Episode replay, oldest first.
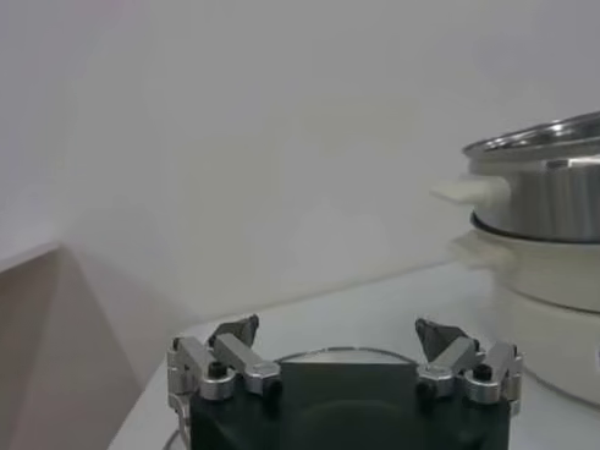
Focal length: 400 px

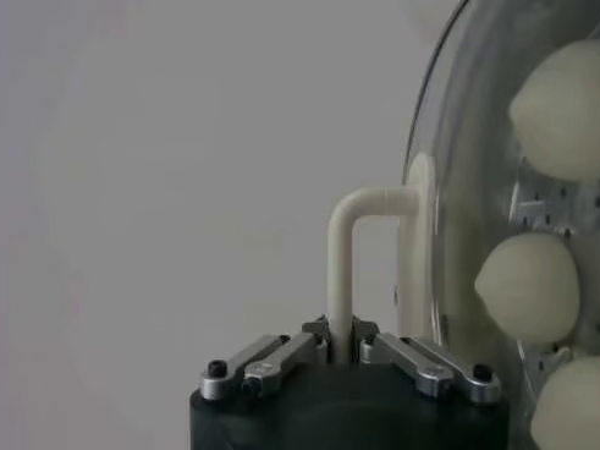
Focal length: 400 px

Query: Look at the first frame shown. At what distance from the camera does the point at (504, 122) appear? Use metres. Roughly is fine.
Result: 0.67 m
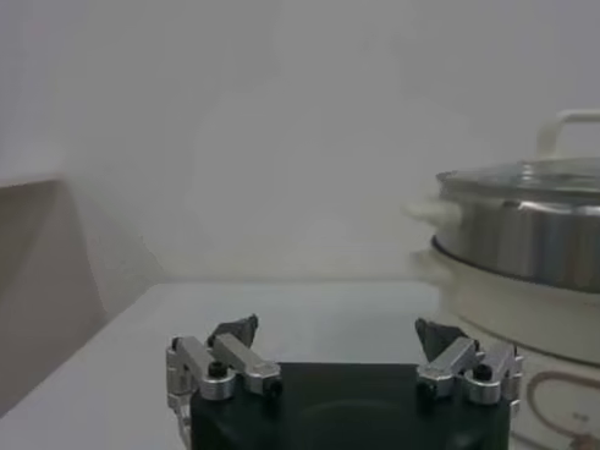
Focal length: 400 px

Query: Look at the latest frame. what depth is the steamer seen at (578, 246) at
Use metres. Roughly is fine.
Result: 0.28 m
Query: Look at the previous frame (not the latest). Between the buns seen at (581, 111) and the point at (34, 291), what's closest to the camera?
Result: the buns seen at (581, 111)
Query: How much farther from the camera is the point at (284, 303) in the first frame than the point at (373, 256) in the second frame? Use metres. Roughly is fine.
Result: 0.18 m
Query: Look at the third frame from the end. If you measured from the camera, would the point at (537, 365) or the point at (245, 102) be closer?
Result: the point at (537, 365)
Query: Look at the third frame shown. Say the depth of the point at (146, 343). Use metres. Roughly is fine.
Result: 0.54 m
